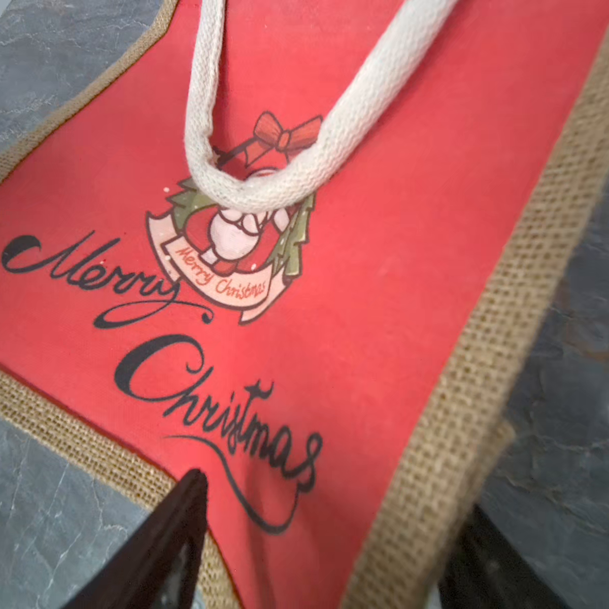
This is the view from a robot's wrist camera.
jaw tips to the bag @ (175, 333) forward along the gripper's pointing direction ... 5.7 centimetres
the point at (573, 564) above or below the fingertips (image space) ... below
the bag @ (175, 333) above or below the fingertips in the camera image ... above
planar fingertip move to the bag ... 5.6 centimetres to the left, 1.2 centimetres up
